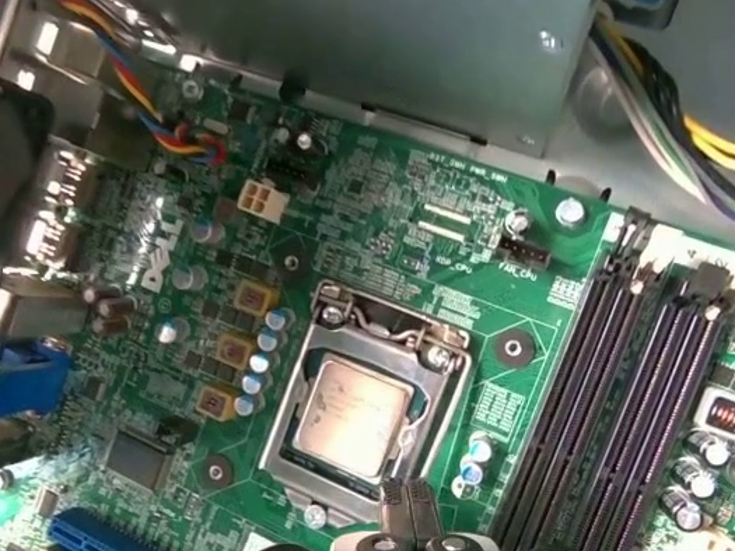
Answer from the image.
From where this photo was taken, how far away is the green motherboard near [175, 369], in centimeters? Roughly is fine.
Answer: 19 centimeters
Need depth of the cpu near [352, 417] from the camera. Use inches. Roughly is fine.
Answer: 7 inches
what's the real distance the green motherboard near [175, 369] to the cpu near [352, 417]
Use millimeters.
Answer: 66 millimeters
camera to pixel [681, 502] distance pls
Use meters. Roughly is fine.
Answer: 0.14 meters
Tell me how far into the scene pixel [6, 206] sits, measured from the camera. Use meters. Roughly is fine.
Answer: 0.14 meters
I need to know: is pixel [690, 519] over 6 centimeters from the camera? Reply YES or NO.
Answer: YES
